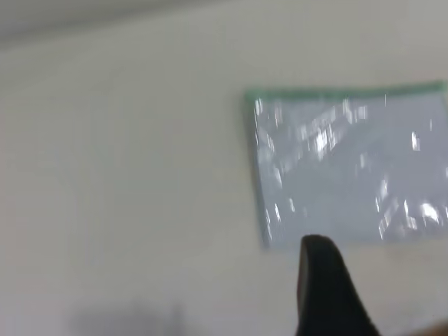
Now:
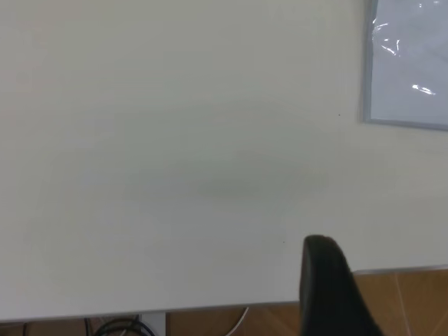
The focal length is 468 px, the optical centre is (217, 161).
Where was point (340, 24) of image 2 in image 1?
[226, 167]
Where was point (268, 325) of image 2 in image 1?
out of view
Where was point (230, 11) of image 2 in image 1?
[128, 172]
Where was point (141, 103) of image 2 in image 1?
[65, 289]
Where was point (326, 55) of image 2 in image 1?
[221, 200]
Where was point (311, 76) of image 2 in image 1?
[212, 224]
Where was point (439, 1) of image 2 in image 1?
[302, 129]
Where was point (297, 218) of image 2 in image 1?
out of view
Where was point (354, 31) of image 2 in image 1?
[239, 172]
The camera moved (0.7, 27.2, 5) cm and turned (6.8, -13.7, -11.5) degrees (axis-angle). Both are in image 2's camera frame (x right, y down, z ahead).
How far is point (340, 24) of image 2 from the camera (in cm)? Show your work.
Match in image 1: (226, 167)
Lens distortion: small
With the camera's turn undone = (226, 167) rotated by (-6.8, 13.7, 11.5) degrees = (333, 237)
Shift in y = 237 - 24 = 213 px
Pixels from centre = 237 - 161 = 76 px
Depth = (focal length · move down - pixels from centre · move ahead) / shift = (468 · 27.2 - 76 · 5) / 213 = (12729.6 - 380) / 213 = 12349.6 / 213 = 58.0 cm
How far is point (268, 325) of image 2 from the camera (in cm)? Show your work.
Match in image 1: out of view, so can't triangulate
Depth ≈ 125.2 cm
